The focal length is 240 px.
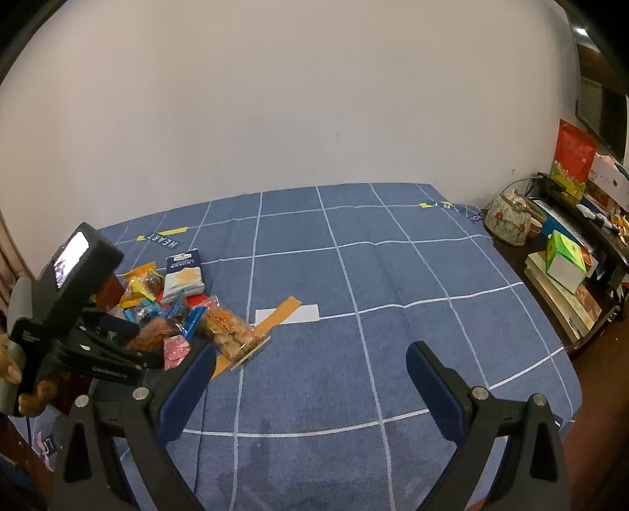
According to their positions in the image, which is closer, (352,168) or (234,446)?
(234,446)

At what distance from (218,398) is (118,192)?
0.608 meters

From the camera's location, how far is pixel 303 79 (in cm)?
37.9

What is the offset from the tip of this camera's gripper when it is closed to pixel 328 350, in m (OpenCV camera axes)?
(0.018, 0.043, 0.108)

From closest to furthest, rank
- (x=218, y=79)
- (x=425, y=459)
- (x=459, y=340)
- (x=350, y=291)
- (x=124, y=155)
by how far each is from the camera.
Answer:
(x=425, y=459)
(x=459, y=340)
(x=350, y=291)
(x=218, y=79)
(x=124, y=155)

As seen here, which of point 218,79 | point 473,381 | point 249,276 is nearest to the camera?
point 473,381

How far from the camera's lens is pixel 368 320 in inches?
10.24

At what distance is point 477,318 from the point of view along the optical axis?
0.801 ft

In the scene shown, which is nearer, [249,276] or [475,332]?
[475,332]

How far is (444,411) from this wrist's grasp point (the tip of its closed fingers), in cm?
8.1

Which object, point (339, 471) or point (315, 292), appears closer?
point (339, 471)

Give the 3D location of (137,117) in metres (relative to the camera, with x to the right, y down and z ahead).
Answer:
(-0.398, -0.357, 0.365)

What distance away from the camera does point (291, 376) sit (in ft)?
0.712

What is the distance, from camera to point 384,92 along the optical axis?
0.402 meters

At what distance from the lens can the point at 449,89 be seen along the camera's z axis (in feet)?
1.247

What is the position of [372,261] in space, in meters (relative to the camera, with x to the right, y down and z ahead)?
(0.088, -0.015, 0.336)

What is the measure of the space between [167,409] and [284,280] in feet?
0.867

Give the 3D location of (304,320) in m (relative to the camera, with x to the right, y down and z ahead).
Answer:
(-0.006, 0.055, 0.268)

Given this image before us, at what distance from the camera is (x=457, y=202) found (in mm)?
585

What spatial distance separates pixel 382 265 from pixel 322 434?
0.233m

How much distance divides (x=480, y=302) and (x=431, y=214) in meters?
0.232

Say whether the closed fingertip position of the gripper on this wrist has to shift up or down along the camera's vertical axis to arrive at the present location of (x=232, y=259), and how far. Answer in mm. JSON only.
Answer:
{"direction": "up", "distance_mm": 55}

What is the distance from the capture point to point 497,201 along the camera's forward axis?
46.6 centimetres

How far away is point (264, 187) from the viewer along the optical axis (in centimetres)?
53.2

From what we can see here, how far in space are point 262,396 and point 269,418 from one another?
0.079ft

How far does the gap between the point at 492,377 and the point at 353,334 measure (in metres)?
0.169

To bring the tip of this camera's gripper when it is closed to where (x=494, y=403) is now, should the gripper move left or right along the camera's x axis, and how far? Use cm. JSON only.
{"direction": "right", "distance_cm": 5.8}
